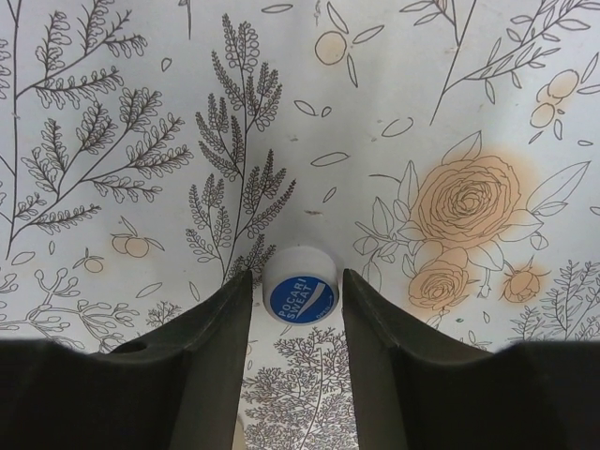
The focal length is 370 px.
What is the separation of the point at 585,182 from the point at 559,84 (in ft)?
0.14

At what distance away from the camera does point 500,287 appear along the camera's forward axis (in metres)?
0.16

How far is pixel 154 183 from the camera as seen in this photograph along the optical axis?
0.416 ft

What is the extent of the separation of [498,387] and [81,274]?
0.15m

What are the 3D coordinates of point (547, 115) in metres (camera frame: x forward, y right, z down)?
(0.123, 0.084, -0.038)

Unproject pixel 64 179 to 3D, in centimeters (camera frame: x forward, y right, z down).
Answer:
(12.4, -8.0, -1.7)

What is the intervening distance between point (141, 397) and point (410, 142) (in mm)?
109

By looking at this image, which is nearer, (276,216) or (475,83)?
(475,83)

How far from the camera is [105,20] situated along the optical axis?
10.0 cm

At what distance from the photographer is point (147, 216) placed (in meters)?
0.13

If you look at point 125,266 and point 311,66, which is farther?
point 125,266

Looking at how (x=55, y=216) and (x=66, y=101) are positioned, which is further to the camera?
(x=55, y=216)

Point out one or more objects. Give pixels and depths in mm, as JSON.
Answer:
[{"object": "blue bottle cap", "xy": [300, 296], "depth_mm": 139}]

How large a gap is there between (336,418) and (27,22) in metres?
0.22

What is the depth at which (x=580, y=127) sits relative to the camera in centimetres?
12.6

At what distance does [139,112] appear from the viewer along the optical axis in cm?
11.4

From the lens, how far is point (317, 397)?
0.20 m

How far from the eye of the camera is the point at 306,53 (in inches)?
4.26
